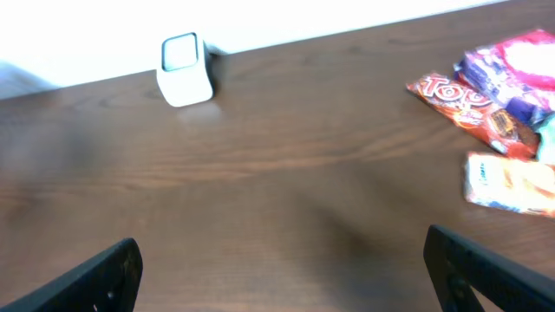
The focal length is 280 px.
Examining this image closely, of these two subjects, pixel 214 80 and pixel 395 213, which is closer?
pixel 395 213

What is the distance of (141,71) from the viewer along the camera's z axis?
2.178ft

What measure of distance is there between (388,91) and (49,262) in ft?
1.759

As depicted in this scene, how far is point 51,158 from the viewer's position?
510 millimetres

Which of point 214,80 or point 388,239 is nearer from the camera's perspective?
point 388,239

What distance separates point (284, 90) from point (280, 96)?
0.055 ft

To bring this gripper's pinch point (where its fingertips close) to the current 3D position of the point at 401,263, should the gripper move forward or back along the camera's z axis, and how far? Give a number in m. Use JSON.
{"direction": "forward", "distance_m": 0.182}

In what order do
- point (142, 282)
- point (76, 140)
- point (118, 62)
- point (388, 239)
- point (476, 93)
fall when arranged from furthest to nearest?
1. point (118, 62)
2. point (76, 140)
3. point (476, 93)
4. point (142, 282)
5. point (388, 239)

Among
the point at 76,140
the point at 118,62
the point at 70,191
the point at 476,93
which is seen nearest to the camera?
the point at 476,93

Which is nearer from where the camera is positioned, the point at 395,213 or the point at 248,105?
the point at 395,213

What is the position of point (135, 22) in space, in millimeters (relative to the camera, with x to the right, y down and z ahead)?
(-289, -275, 579)

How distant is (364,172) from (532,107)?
0.194 m

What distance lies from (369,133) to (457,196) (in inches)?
5.27

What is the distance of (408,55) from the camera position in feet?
1.613

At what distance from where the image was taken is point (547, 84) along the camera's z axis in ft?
1.028

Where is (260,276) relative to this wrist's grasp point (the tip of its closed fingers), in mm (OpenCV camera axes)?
(-15, 94, 202)

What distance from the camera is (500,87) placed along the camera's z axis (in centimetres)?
33.5

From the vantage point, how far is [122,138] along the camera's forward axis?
19.88 inches

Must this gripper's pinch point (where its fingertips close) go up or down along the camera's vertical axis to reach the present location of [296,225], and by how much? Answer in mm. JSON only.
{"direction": "down", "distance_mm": 48}

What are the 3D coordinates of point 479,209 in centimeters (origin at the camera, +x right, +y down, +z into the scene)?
(21.7, 5.8, 29.4)

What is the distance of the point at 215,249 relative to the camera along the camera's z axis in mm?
327

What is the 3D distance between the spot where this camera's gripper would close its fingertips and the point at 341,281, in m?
0.214

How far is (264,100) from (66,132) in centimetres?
40.6

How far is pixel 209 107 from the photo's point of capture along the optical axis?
51.1cm

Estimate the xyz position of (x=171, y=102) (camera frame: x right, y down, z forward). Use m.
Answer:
(-0.193, -0.097, 0.522)

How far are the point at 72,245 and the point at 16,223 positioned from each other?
12.9cm

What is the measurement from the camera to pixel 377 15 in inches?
22.20
